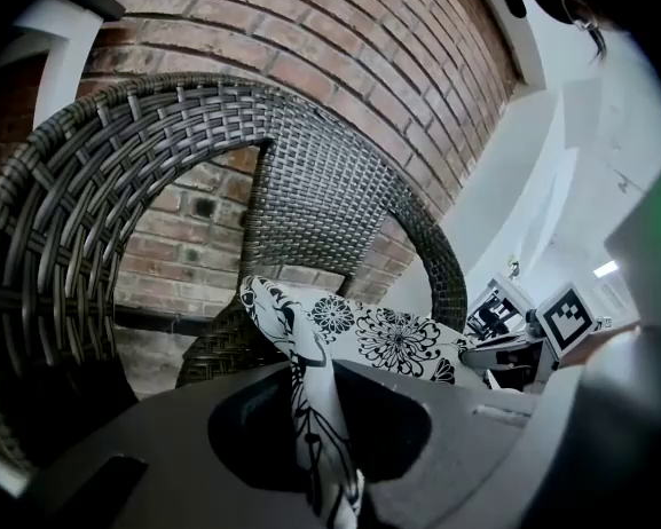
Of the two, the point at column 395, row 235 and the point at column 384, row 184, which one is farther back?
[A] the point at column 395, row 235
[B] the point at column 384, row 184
A
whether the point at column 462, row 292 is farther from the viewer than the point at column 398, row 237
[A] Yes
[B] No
B
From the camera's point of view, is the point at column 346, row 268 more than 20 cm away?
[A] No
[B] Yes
B
